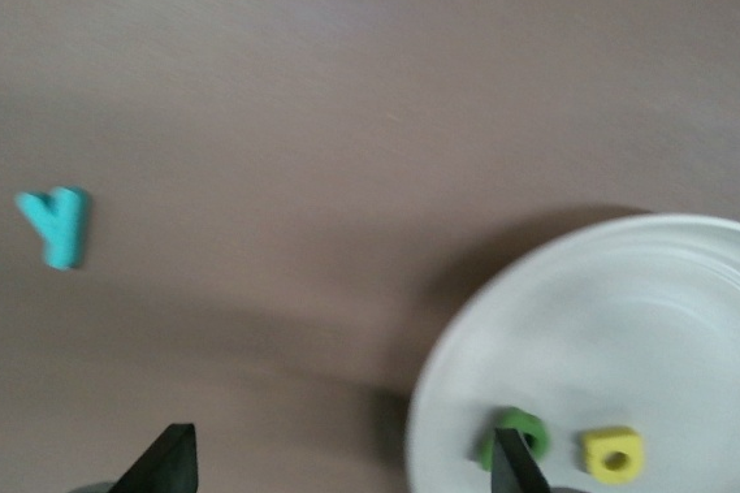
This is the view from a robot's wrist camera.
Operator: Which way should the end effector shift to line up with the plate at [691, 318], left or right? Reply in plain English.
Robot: Right, as far as I can tell.
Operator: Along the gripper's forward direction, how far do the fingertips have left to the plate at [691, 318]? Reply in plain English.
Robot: 5.4 cm from the fingertips.
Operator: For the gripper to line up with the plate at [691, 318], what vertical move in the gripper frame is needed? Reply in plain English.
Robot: That's 2.7 cm up, gripper frame.
